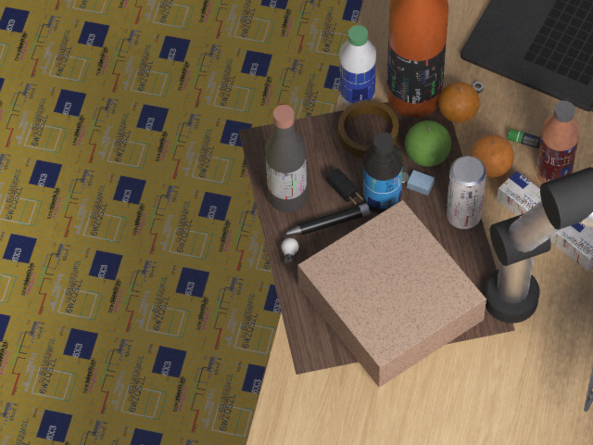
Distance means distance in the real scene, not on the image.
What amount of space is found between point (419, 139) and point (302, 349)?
37.6cm

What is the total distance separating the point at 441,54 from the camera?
3.029 meters

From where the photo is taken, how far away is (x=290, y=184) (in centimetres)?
299.2

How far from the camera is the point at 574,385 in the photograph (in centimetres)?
290.8

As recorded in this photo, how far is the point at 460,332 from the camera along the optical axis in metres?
2.942

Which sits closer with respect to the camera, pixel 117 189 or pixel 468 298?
pixel 468 298

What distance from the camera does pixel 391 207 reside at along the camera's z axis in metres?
2.986

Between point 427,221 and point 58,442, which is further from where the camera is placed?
point 58,442

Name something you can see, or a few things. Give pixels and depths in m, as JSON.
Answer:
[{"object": "box", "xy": [391, 293], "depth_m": 2.913}]

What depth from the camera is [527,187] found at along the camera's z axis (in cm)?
303.3

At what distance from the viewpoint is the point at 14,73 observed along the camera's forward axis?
13.748 ft

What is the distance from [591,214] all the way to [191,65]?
1.821m

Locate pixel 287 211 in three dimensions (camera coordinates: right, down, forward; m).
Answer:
(-0.013, -0.016, 3.062)

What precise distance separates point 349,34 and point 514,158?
0.327 metres

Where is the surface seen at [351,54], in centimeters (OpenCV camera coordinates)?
(8.4, -25.6, 304.7)

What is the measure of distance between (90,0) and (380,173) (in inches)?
58.73

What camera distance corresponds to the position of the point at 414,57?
3.004m

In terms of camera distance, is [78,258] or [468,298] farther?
[78,258]
